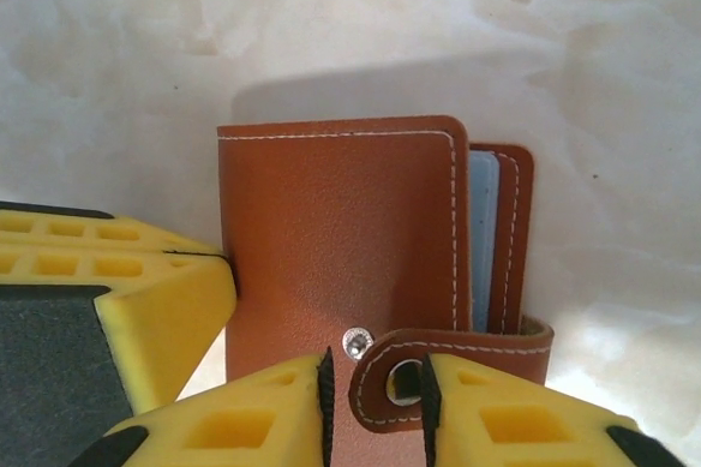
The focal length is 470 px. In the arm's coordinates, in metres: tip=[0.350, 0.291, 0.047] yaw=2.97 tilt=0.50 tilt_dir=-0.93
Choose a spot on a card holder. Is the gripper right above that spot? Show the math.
Card holder: at (346, 211)
Spot straight below the gripper: (395, 354)
Gap right in the image ≈ -0.015 m
Gap up in the image ≈ 0.030 m
Image right, in the arm's axes = (cos(yaw), sin(yaw)) = (cos(2.97), sin(2.97)) = (-0.985, 0.171)
Image up, in the arm's axes = (-sin(yaw), cos(yaw)) = (-0.171, -0.985)
Move = gap right × image right + gap up × image up = -0.015 × (-0.985, 0.171) + 0.030 × (-0.171, -0.985) = (0.010, -0.032) m
Goal = tip + move = (0.350, 0.291) + (0.010, -0.032) = (0.360, 0.259) m
Distance to move = √(0.010² + (-0.032)²) = 0.034 m
Lined up (within 0.02 m)? 0.034 ≥ 0.02, so no
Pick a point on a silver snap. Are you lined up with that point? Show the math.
Silver snap: at (357, 340)
Spot straight below the gripper: (395, 354)
Gap right in the image ≈ -0.012 m
Gap up in the image ≈ -0.001 m
Image right, in the arm's axes = (cos(yaw), sin(yaw)) = (cos(2.97), sin(2.97)) = (-0.985, 0.171)
Image up, in the arm's axes = (-sin(yaw), cos(yaw)) = (-0.171, -0.985)
Move = gap right × image right + gap up × image up = -0.012 × (-0.985, 0.171) + (-0.001) × (-0.171, -0.985) = (0.012, -0.001) m
Goal = tip + move = (0.350, 0.291) + (0.012, -0.001) = (0.362, 0.290) m
Distance to move = √(0.012² + (-0.001)²) = 0.012 m
Lined up (within 0.02 m)? 0.012 < 0.02, so yes
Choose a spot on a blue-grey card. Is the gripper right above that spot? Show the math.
Blue-grey card: at (485, 166)
Spot straight below the gripper: (395, 354)
Gap right in the image ≈ 0.015 m
Gap up in the image ≈ 0.040 m
Image right, in the arm's axes = (cos(yaw), sin(yaw)) = (cos(2.97), sin(2.97)) = (-0.985, 0.171)
Image up, in the arm's axes = (-sin(yaw), cos(yaw)) = (-0.171, -0.985)
Move = gap right × image right + gap up × image up = 0.015 × (-0.985, 0.171) + 0.040 × (-0.171, -0.985) = (-0.022, -0.037) m
Goal = tip + move = (0.350, 0.291) + (-0.022, -0.037) = (0.328, 0.254) m
Distance to move = √((-0.022)² + (-0.037)²) = 0.043 m
Lined up (within 0.02 m)? 0.043 ≥ 0.02, so no
